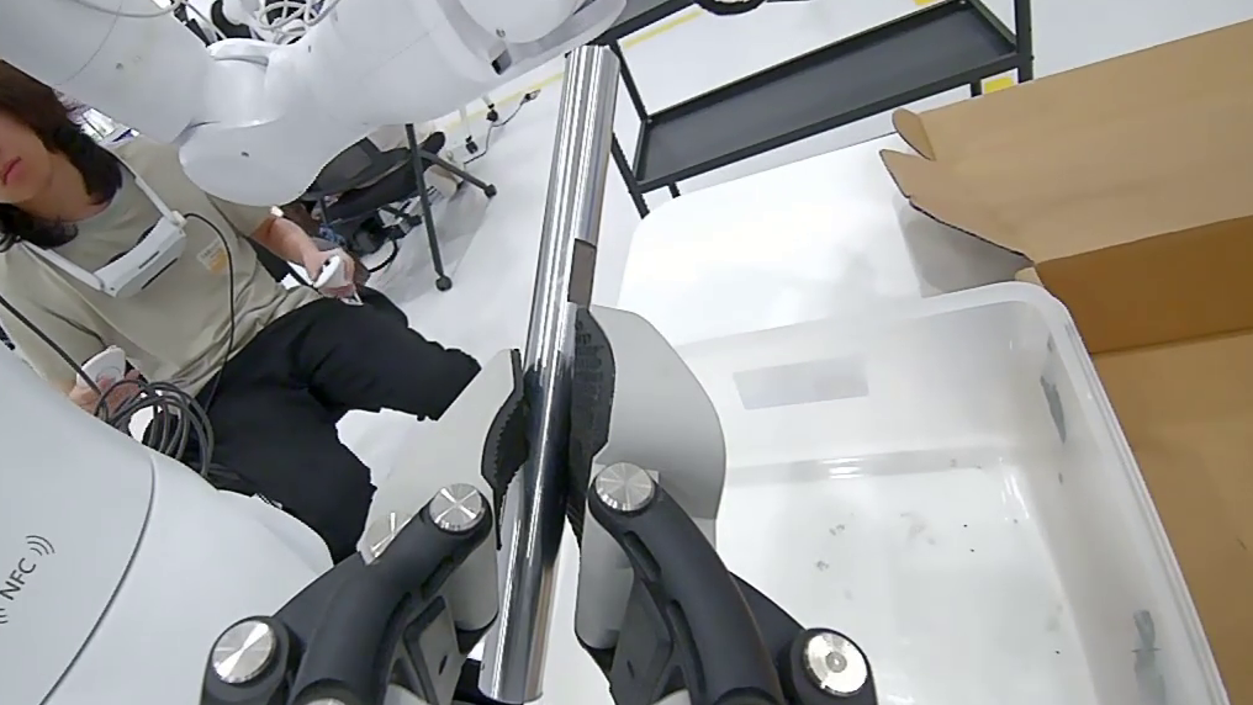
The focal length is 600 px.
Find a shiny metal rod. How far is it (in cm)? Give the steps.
Position in the image: (537, 497)
Edges: (509, 701), (596, 45)
Apparent span = √((596 − 509)² + (701 − 45)²) = 662 px
Real span ≈ 13.5 cm
Depth = focal length × real span / apparent span = 600 × 13.5 / 662 = 12.2 cm
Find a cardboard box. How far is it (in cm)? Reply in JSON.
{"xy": [1194, 195], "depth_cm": 25.7}
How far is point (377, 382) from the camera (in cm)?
100.3
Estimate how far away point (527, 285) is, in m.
1.999
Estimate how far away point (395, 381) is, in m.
1.006
